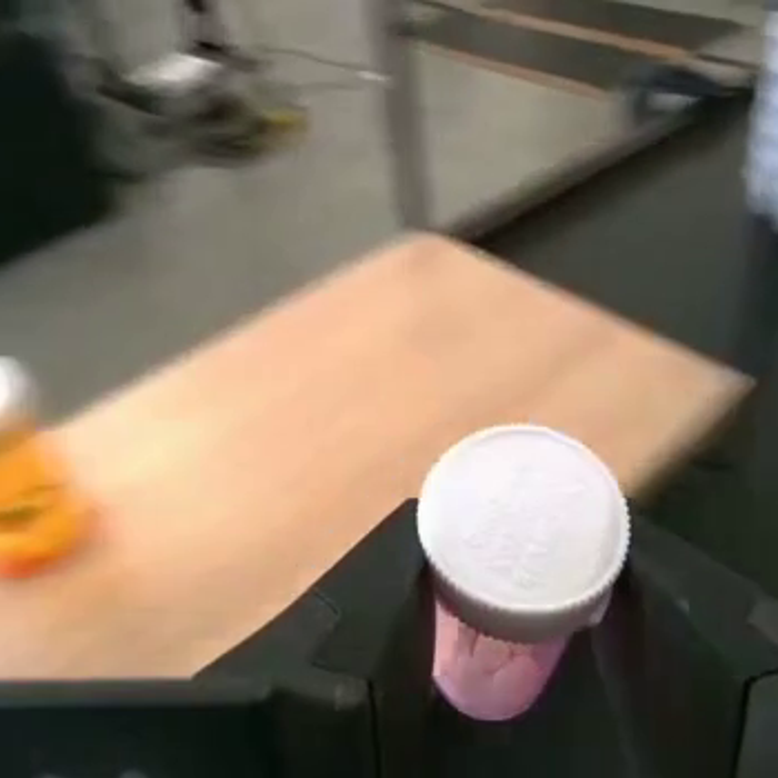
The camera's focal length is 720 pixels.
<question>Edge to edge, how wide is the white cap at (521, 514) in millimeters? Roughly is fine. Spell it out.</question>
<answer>Twenty-five millimetres</answer>
